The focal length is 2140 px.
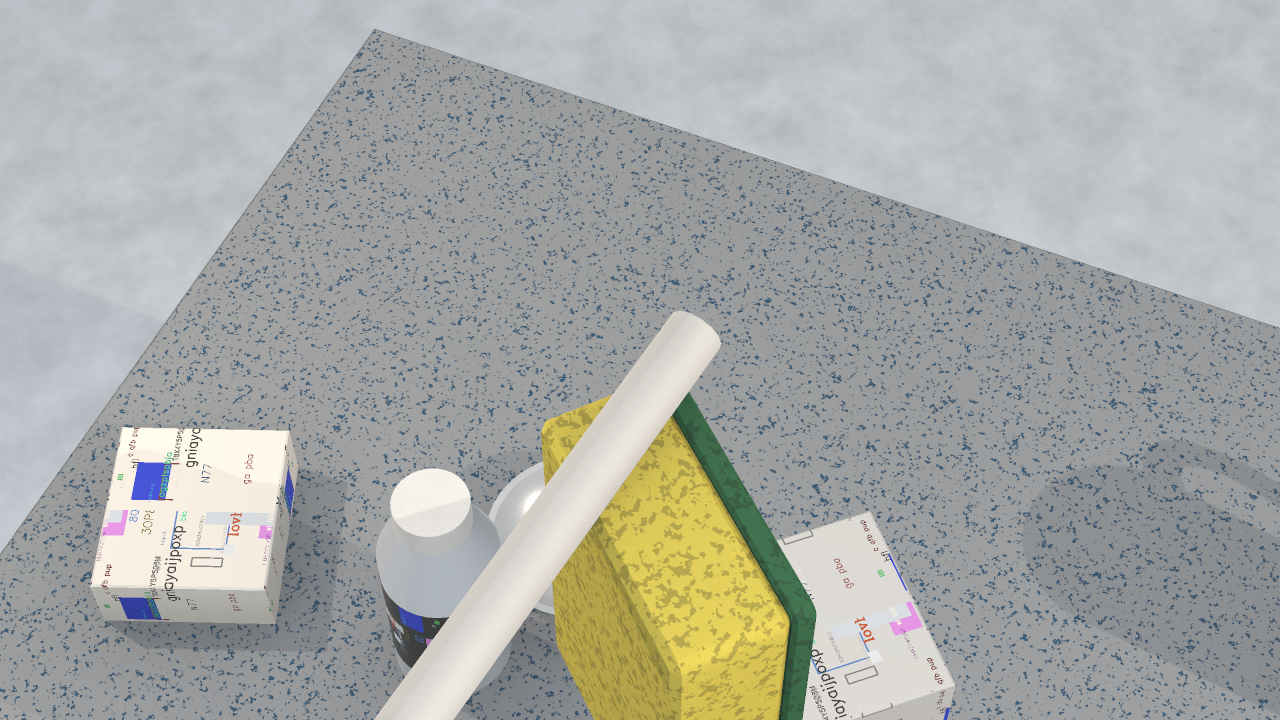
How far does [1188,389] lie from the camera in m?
0.963

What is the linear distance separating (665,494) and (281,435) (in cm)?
46.6

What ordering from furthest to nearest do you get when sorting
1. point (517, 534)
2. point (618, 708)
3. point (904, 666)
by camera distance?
point (904, 666) → point (618, 708) → point (517, 534)

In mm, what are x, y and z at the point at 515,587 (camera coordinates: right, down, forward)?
(-27, 48, 456)

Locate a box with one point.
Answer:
(196, 526)

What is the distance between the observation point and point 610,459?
47.0cm

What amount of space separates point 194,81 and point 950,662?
5.383 feet

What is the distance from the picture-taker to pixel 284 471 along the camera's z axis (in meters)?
0.909

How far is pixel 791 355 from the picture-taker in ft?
3.199

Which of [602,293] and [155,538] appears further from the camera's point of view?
[602,293]

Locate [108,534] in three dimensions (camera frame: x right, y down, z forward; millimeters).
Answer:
(-220, 72, 888)

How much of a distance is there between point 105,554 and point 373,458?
125mm

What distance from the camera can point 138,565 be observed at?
879mm

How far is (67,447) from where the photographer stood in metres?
2.067

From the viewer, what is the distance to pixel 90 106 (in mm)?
2323

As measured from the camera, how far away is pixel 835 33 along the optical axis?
2379 millimetres

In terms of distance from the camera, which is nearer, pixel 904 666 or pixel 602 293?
pixel 904 666

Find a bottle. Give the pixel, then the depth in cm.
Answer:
[432, 560], 80.4 cm

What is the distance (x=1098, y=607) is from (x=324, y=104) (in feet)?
1.479
